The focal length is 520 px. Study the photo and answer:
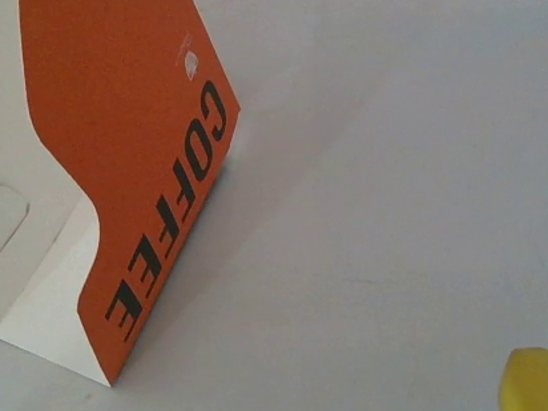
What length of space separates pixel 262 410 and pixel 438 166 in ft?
0.381

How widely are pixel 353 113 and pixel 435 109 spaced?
0.036 meters

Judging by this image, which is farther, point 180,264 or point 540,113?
point 540,113

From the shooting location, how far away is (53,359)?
0.560 ft

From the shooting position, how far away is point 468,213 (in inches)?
7.86

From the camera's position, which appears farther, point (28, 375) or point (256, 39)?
point (256, 39)

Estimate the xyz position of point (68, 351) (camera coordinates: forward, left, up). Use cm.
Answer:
(17.2, 6.9, -4.9)

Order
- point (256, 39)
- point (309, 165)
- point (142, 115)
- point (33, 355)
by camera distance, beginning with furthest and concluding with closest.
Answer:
point (256, 39)
point (309, 165)
point (33, 355)
point (142, 115)

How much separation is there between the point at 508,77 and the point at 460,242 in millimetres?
95

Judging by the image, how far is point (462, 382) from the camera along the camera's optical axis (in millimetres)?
164

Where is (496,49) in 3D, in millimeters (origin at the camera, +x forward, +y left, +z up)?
(255, -106, 75)

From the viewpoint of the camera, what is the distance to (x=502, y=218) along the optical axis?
0.197 m

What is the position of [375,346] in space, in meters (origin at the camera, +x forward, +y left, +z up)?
(0.171, -0.032, -0.045)

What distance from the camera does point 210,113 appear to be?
0.195 m

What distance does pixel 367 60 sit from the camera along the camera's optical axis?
0.255 meters

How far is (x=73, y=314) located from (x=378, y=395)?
0.342 ft

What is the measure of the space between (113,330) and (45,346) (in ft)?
0.127

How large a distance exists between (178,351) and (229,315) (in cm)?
2.1

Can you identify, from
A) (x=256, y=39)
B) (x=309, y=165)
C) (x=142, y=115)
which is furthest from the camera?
(x=256, y=39)

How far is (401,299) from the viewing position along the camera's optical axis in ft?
0.592

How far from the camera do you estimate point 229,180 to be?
21.4cm

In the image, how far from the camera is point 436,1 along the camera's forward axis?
28.1cm

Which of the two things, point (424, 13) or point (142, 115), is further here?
point (424, 13)
